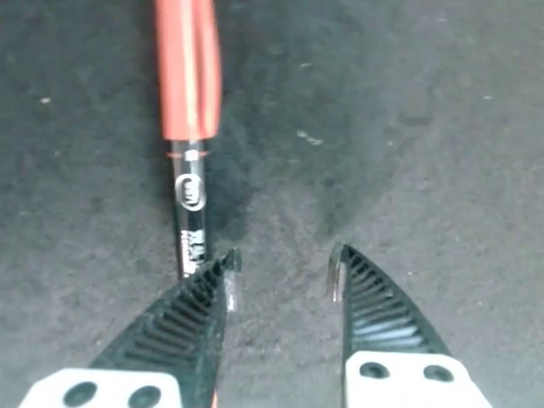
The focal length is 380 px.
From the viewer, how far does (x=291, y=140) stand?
0.435ft

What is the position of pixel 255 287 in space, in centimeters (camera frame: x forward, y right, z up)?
(14.4, -1.0, -3.1)

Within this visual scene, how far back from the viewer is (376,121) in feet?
0.454

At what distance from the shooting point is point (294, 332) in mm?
153

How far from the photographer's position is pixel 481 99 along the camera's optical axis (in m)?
0.146

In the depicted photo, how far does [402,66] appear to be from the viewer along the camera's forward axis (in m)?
0.135

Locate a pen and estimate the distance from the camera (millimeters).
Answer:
(188,127), 115 millimeters

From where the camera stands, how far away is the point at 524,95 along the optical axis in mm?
150

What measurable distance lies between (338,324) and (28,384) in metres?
0.115

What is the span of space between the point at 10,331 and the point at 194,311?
2.86 inches

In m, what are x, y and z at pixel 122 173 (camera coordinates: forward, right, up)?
(0.122, -0.051, 0.010)

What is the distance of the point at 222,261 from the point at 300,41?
0.076 meters

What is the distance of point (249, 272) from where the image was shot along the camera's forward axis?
14.1 cm

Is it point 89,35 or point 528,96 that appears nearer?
point 89,35

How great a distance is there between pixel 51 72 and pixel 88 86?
0.010 m

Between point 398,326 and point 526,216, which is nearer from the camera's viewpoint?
point 398,326

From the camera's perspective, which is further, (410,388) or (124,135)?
(124,135)

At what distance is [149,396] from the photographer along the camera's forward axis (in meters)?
0.074
